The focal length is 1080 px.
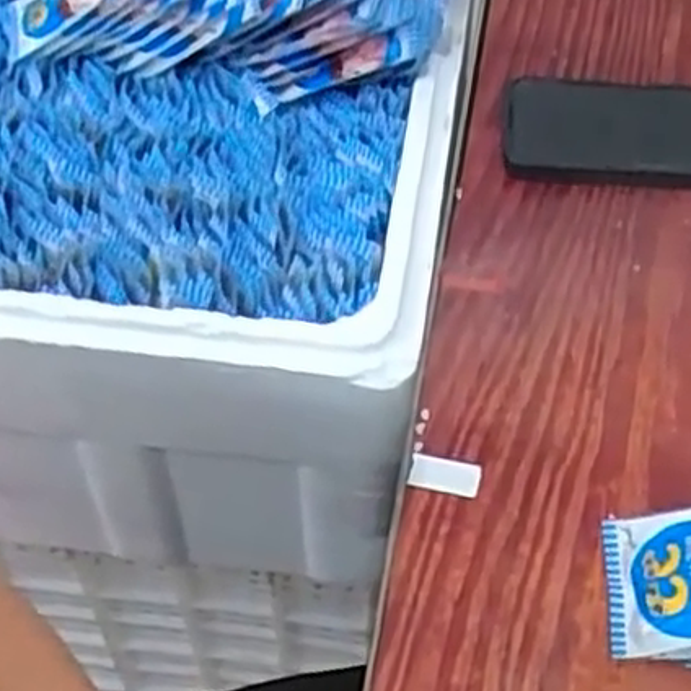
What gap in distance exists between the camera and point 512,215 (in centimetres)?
61.6

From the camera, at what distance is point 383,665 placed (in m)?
0.455

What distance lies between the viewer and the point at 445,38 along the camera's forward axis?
692mm

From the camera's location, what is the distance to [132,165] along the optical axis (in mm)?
663

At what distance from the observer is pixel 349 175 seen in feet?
2.068

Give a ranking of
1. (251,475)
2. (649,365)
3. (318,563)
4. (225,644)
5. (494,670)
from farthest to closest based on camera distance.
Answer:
(225,644) → (318,563) → (251,475) → (649,365) → (494,670)

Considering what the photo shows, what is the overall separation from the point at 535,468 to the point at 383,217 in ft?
0.570

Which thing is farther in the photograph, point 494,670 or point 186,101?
point 186,101

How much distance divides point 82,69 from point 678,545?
0.486 meters

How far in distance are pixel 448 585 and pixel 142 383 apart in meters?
0.188

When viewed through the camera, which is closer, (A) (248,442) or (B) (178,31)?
(A) (248,442)

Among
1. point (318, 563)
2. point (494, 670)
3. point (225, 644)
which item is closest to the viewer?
point (494, 670)

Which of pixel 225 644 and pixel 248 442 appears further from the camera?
pixel 225 644

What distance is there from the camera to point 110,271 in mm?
592

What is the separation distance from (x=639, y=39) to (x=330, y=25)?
21.0 cm

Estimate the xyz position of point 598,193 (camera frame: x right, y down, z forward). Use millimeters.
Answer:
(148, -89, 621)

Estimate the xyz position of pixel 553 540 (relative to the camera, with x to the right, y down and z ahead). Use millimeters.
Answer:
(94, 89, 487)

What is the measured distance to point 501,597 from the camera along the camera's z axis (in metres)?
0.468

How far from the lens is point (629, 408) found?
525 millimetres

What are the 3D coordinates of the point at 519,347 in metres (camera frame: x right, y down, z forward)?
(0.089, 0.001, 0.549)

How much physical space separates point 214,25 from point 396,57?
12.0 centimetres

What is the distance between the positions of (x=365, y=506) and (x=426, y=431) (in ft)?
0.369

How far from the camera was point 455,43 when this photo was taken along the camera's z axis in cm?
69.3
